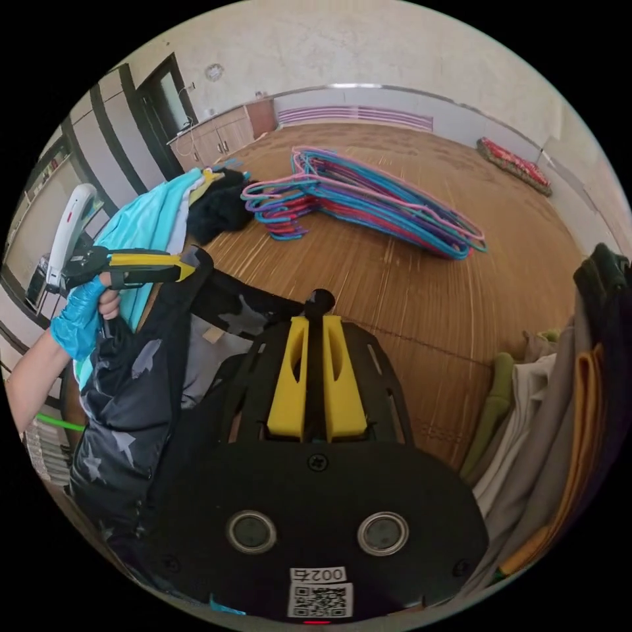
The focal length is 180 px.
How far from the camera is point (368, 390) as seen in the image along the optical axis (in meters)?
0.071

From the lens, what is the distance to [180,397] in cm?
18.4

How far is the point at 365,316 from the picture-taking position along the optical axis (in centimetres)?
22.9

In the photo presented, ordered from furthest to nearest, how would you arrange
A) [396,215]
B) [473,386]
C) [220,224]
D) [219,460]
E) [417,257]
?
[220,224] > [417,257] > [396,215] > [473,386] > [219,460]

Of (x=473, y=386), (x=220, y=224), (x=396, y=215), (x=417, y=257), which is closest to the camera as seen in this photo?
(x=473, y=386)

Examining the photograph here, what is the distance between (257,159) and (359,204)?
2.468ft

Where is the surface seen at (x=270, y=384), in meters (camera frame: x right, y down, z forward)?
(-0.019, 0.027, 0.072)

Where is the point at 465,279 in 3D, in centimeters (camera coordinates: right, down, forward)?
(24.3, -6.4, 23.9)

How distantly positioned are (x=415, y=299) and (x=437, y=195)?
367mm

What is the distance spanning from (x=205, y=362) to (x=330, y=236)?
0.909 ft

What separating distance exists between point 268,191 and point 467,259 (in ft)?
1.184

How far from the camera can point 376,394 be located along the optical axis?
2.72 inches

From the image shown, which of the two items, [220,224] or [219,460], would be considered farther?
[220,224]

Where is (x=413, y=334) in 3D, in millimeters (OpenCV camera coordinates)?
(120, 20, 212)

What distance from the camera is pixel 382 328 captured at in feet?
0.721

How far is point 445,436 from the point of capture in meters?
0.153

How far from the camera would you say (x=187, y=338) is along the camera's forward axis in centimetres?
22.1

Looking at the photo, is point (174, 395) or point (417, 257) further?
point (417, 257)

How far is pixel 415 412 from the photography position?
6.76 inches

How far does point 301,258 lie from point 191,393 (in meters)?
0.250

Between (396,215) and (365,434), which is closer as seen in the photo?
(365,434)

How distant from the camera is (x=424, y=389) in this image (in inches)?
7.16

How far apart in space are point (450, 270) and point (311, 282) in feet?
0.749
